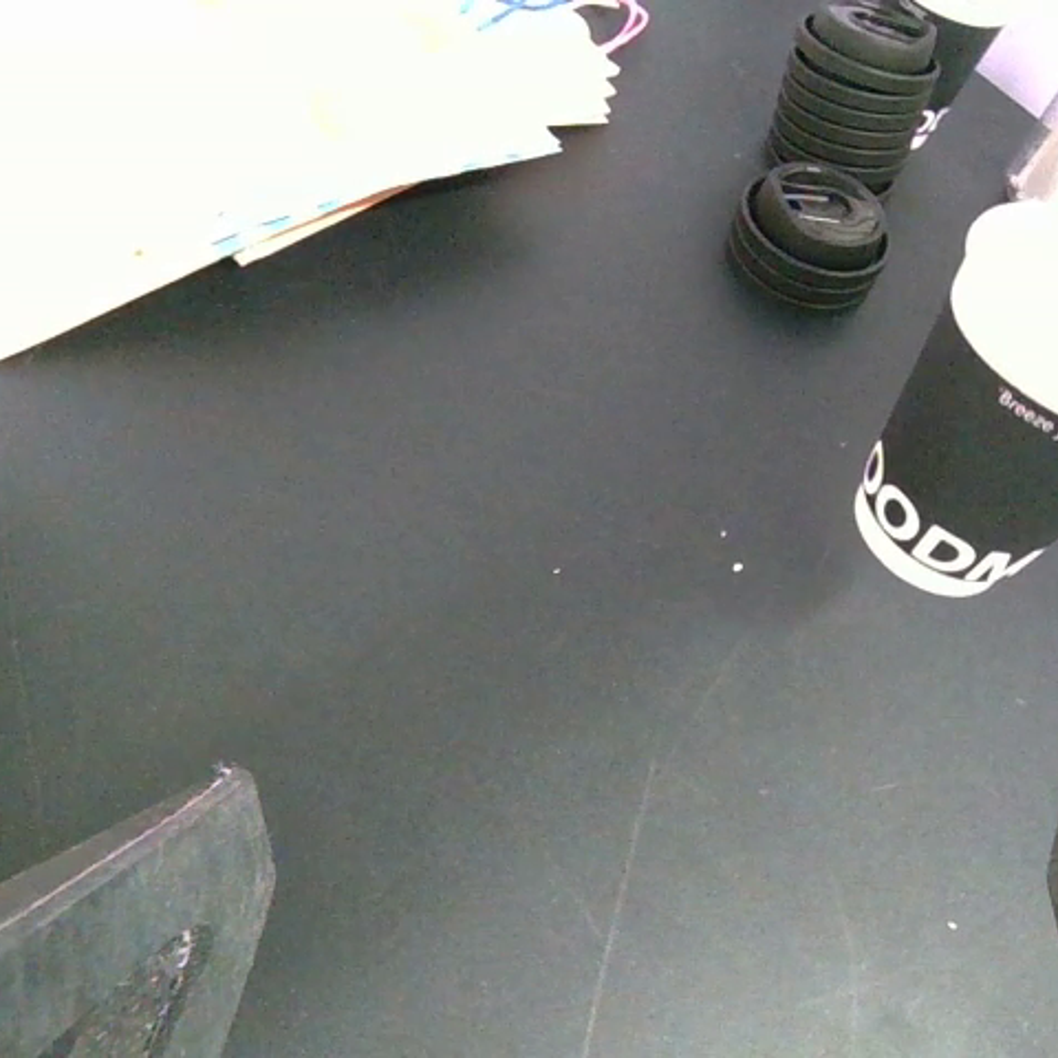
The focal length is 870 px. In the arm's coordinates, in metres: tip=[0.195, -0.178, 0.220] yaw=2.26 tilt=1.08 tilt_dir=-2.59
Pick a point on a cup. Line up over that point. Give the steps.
Cup: at (995, 457)
Spot straight below the gripper: (495, 1026)
Gap right in the image ≈ 0.114 m
Gap up in the image ≈ 0.133 m
Image right, in the arm's axes = (cos(yaw), sin(yaw)) = (cos(2.26), sin(2.26)) = (-0.636, 0.772)
Image up, in the arm's axes = (-sin(yaw), cos(yaw)) = (-0.772, -0.636)
Move = gap right · image right + gap up · image up = 0.114 · (-0.636, 0.772) + 0.133 · (-0.772, -0.636) = (-0.175, 0.003) m
Goal = tip + move = (0.195, -0.178) + (-0.175, 0.003) = (0.020, -0.175) m
Distance to move = √((-0.175)² + 0.003²) = 0.175 m
Lined up before moving (within 0.02 m)? 0.175 ≥ 0.02, so no
